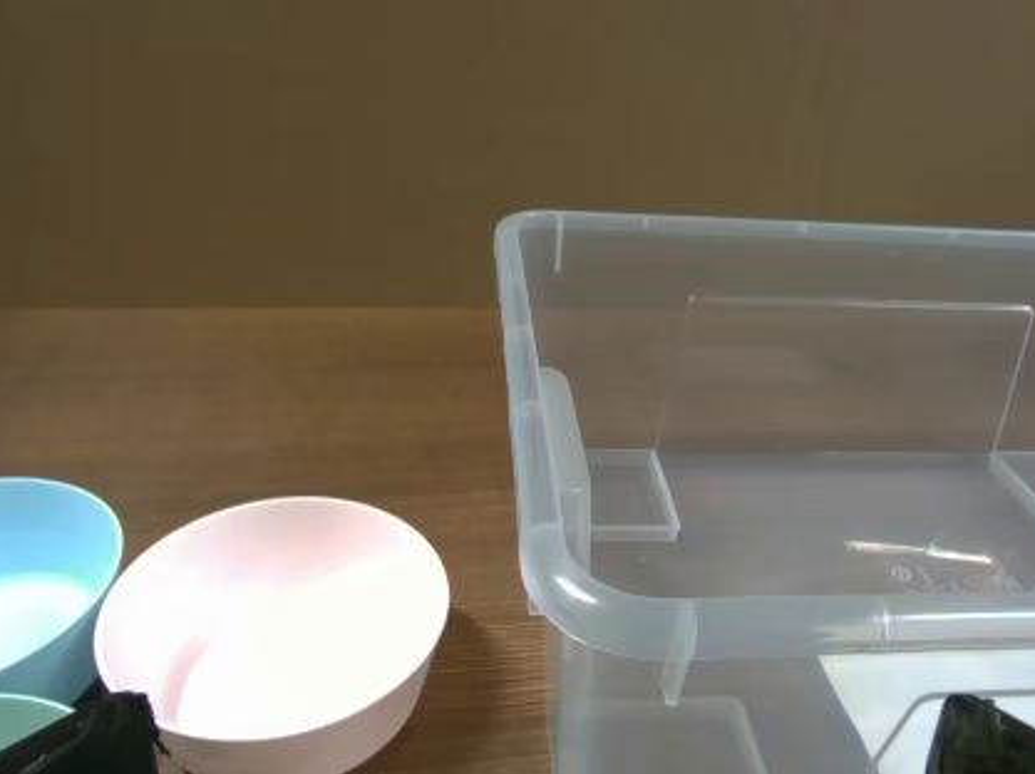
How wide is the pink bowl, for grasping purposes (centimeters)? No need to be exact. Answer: 11
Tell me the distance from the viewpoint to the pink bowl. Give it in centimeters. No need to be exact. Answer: 33
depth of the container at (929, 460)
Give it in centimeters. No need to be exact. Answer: 46
